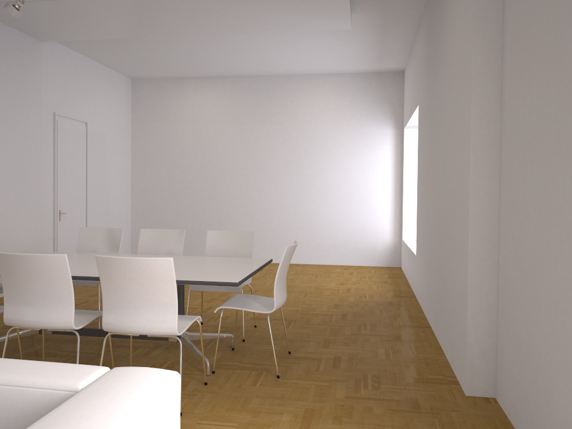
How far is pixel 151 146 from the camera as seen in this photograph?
31.5 feet

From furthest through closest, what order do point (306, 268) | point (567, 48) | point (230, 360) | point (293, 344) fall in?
1. point (306, 268)
2. point (293, 344)
3. point (230, 360)
4. point (567, 48)

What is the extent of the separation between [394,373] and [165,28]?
4.81 metres

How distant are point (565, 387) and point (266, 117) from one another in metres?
7.70

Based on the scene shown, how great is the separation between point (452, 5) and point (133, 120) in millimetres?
7170

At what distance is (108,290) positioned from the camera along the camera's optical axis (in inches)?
116

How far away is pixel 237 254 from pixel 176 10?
2.84m

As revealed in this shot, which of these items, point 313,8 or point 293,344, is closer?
point 293,344

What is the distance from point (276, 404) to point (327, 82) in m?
6.98

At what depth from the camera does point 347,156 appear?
29.6 ft

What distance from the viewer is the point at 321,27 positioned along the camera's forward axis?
602 cm

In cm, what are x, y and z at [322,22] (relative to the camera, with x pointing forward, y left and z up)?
(585, -43, 214)

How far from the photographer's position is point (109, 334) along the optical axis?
3022 millimetres

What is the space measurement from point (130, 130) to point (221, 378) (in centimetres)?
721

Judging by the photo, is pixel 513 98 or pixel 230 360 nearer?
pixel 513 98

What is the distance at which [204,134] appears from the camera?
944 cm

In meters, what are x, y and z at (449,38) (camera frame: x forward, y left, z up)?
(4.02, -1.33, 1.35)

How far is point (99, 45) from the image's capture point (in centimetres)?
746

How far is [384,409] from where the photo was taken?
2.99m

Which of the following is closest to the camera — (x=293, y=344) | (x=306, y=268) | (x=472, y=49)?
(x=472, y=49)

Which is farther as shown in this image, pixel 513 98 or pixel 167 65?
pixel 167 65

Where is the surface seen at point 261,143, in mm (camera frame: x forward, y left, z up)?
(9265, 455, 1128)

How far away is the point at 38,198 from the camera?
6.69m
